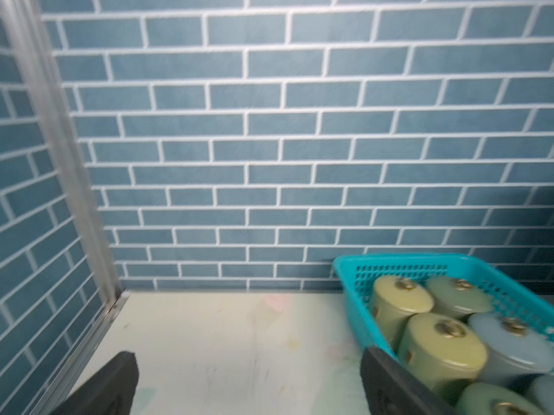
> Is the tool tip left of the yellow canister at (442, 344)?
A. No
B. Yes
B.
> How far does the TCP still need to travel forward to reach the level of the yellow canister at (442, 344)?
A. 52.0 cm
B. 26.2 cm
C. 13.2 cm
C.
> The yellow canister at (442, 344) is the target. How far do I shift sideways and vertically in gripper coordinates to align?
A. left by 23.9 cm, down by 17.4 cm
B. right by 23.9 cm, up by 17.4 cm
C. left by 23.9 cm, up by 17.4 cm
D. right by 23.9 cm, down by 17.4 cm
D.
